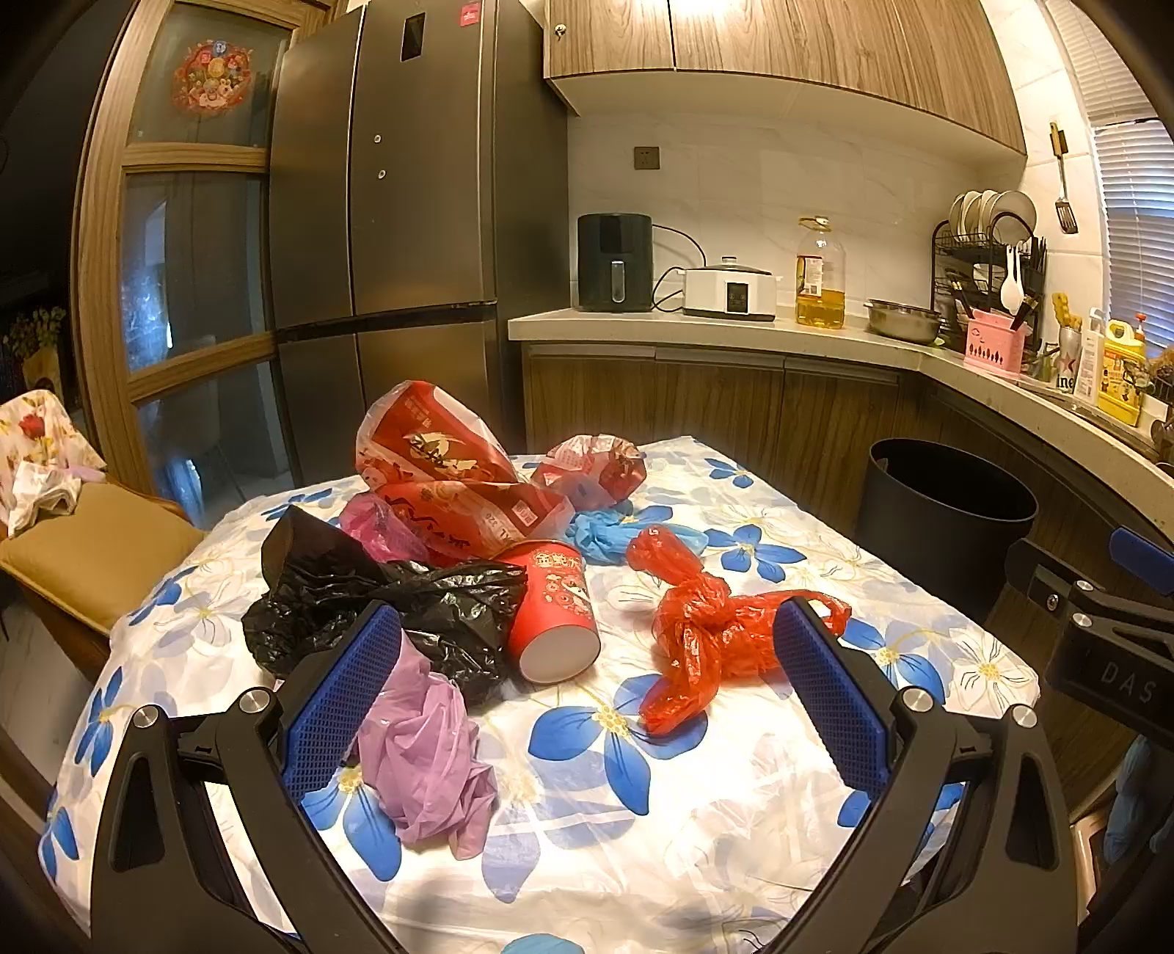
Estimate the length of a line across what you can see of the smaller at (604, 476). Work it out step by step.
Physical size ≈ 8.4 cm
Edge pixels: (557, 447), (631, 493)
Size in the image = √((631 - 557)² + (493 - 447)²) = 87 px
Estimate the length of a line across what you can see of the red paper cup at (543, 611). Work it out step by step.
Physical size ≈ 4.8 cm
Edge pixels: (513, 618), (590, 602)
Size in the image = √((590 - 513)² + (618 - 602)²) = 79 px
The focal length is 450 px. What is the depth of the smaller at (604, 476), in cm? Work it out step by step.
Distance from the camera = focal length · physical size / size in the image = 450 · 8.4 / 87 = 43.4 cm
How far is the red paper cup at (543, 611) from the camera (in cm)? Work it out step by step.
Distance from the camera = focal length · physical size / size in the image = 450 · 4.8 / 79 = 27.3 cm
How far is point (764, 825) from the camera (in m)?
0.169
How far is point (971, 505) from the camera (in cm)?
43.4
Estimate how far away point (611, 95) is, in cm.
103.5
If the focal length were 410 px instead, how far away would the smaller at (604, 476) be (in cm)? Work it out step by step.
Distance from the camera = focal length · physical size / size in the image = 410 · 8.4 / 87 = 39.6 cm
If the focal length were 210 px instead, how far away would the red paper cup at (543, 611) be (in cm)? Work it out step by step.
Distance from the camera = focal length · physical size / size in the image = 210 · 4.8 / 79 = 12.8 cm
